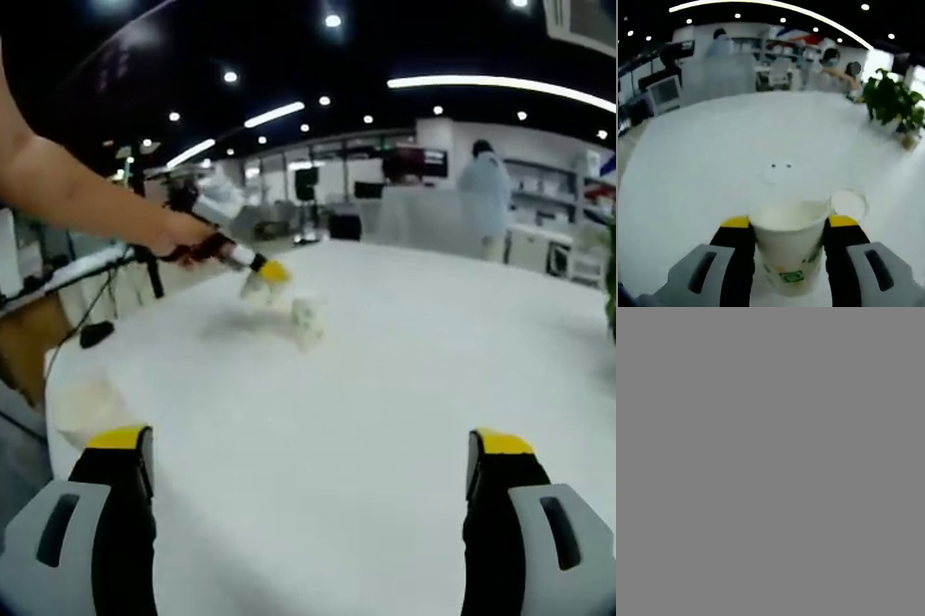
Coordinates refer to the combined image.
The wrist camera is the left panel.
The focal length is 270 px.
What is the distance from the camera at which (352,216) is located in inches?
169.01

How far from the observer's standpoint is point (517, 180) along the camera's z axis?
3.125m

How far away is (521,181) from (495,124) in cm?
112.7

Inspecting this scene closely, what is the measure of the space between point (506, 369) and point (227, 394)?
0.392 m

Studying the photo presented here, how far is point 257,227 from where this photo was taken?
18.042 ft

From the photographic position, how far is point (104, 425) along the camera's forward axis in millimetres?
152

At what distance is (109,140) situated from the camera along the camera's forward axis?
10.562ft

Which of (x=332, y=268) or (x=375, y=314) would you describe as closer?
(x=375, y=314)

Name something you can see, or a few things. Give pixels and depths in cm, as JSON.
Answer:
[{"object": "small white cup", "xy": [305, 320], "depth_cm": 39.2}]

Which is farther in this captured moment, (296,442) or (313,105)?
(313,105)

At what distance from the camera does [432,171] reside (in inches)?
97.40

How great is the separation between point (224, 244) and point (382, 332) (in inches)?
11.27

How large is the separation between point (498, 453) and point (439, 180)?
317.7 cm

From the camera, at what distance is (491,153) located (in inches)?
62.75

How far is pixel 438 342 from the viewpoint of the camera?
1.306 ft

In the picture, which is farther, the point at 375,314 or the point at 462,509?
the point at 375,314

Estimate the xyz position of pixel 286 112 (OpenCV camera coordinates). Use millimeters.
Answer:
(-351, -3297, 3694)

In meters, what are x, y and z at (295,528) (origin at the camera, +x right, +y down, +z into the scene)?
(-0.009, 0.174, 0.163)
